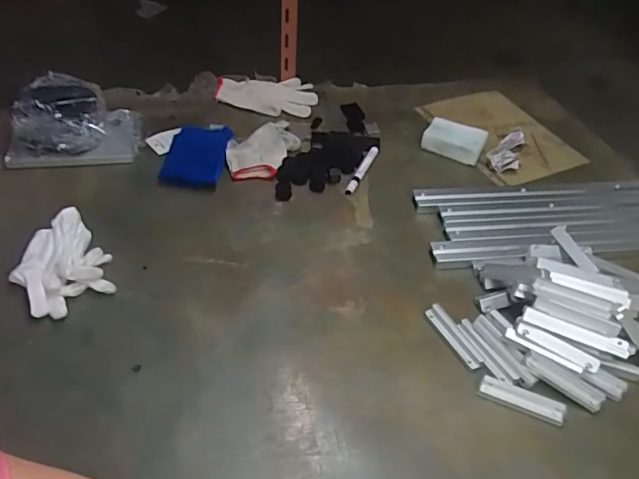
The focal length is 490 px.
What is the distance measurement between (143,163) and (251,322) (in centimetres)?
40.0

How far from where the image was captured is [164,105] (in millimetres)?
1029

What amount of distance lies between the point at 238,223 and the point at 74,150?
30.8 cm

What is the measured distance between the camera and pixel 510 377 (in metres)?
0.61

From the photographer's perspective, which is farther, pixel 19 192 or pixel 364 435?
pixel 19 192

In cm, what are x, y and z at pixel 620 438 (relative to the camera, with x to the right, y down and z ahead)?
(35.3, 23.3, 57.7)

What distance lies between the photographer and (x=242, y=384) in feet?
1.96

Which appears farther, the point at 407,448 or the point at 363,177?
the point at 363,177

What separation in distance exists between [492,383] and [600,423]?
0.428 feet

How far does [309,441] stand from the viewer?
1.815 ft

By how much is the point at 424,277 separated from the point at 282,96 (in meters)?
0.54

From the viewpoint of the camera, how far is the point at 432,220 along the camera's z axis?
838 mm

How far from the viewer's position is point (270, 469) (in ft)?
1.73

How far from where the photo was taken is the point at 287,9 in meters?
0.99

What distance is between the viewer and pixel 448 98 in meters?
1.11

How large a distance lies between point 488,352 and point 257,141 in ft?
1.77

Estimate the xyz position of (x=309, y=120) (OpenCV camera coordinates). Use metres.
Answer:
(-0.020, -0.249, 1.026)

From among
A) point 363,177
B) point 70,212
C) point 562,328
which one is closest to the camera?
point 562,328

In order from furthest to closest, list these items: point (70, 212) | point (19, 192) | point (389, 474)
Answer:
point (19, 192), point (70, 212), point (389, 474)

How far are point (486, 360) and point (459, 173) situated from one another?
1.371ft

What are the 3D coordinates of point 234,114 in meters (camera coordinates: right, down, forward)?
(-0.181, -0.266, 1.047)

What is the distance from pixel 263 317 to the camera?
67.0 cm

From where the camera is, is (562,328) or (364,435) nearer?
(364,435)
